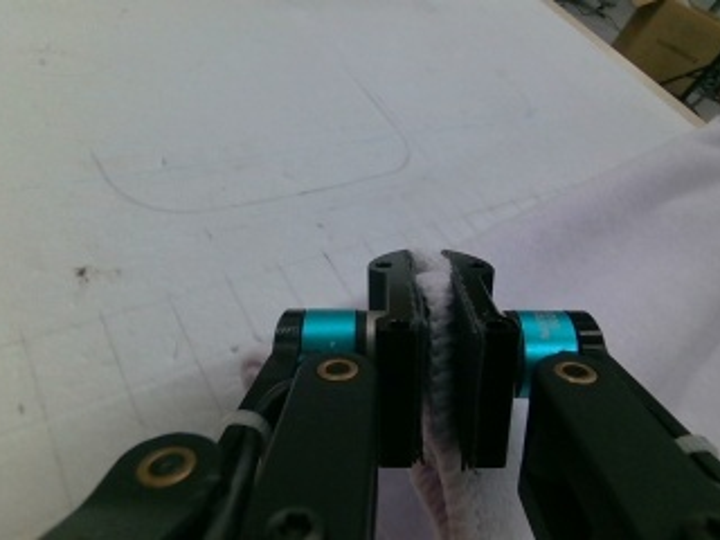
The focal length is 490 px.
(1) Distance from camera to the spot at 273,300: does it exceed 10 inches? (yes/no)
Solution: No.
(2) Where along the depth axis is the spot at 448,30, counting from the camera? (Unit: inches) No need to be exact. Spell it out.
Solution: Fifteen inches.
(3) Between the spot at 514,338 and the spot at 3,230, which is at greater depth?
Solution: The spot at 3,230.
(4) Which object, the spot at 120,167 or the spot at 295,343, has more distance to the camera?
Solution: The spot at 120,167.
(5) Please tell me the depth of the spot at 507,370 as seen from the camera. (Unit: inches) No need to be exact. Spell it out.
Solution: Three inches.
